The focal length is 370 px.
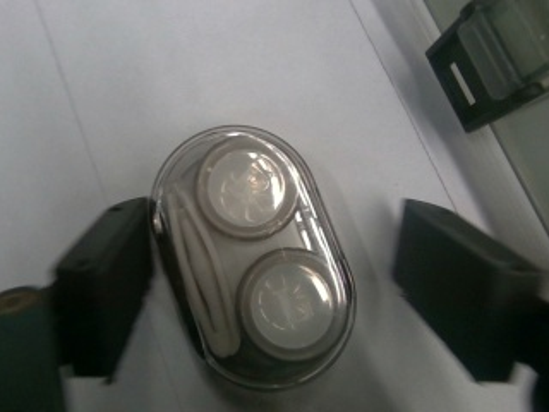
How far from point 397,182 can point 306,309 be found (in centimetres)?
4.9

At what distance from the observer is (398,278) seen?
9.8 cm

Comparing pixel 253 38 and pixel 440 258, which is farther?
pixel 253 38

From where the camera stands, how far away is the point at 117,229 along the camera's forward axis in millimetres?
72

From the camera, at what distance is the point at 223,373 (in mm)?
85

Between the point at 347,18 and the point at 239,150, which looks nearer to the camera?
the point at 239,150

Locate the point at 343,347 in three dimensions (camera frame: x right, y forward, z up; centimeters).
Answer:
(1.9, 10.4, -3.9)

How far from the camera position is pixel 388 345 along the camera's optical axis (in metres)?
0.105

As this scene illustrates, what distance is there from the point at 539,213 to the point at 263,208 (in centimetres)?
8.1

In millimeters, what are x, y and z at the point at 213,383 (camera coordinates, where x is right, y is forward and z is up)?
(-17, 99, -48)

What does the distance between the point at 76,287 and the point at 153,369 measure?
51 millimetres

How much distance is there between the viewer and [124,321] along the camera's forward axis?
0.069 meters

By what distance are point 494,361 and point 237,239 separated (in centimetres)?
5.4

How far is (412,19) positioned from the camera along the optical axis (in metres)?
0.120

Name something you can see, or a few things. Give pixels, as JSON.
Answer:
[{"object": "clear oval case", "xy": [254, 265]}]

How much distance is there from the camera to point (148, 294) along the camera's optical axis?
10.1 centimetres

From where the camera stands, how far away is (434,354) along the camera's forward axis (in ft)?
0.347

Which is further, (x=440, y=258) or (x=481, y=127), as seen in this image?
(x=481, y=127)
